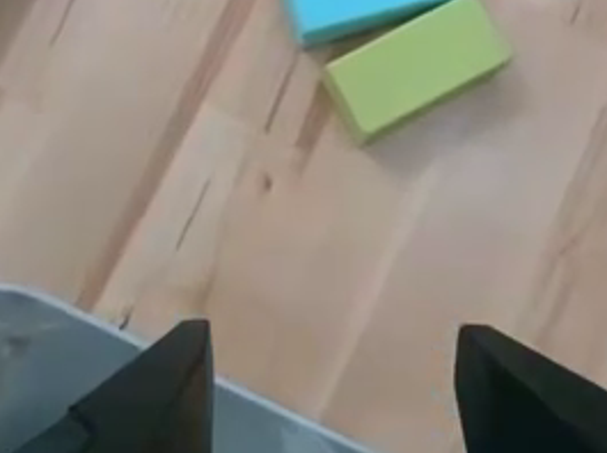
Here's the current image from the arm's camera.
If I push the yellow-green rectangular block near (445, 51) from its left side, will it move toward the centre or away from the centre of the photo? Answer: Away from the centre.
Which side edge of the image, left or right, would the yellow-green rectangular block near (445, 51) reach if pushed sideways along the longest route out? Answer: Left.
